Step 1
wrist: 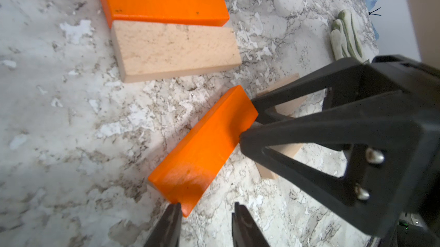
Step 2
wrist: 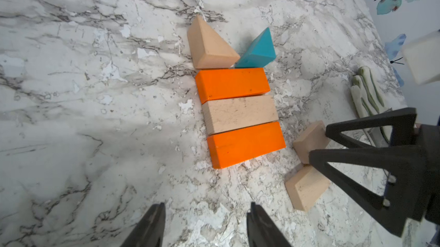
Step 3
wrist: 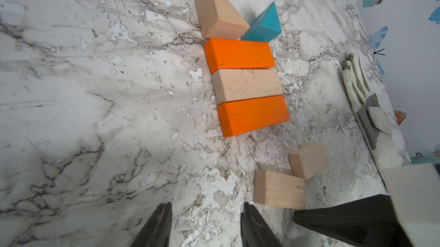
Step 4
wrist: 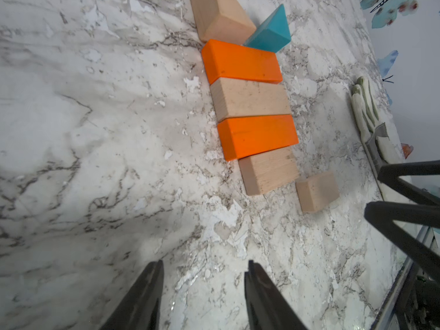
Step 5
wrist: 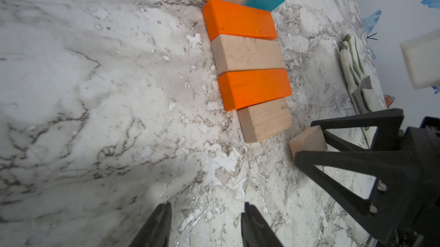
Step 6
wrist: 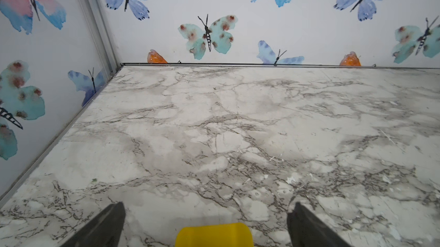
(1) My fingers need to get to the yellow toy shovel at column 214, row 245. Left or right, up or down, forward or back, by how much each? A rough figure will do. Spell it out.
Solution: zero inches right, three inches down and one inch forward
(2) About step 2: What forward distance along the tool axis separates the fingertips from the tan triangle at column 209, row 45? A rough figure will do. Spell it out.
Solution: four inches
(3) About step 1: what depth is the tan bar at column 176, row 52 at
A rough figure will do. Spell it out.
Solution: four inches
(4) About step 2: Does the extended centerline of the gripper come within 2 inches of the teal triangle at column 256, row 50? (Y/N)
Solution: N
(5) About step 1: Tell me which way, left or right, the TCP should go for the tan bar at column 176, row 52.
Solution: left
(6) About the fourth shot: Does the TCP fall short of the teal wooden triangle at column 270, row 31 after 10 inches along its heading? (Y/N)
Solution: N
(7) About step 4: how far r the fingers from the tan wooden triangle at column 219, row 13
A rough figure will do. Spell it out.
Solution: six inches
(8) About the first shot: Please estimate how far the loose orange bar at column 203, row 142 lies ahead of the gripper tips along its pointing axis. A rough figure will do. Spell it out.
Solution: one inch
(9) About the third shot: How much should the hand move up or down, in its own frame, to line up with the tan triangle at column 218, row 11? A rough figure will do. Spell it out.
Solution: four inches up
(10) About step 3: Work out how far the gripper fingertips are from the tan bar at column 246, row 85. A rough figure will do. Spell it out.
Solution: five inches
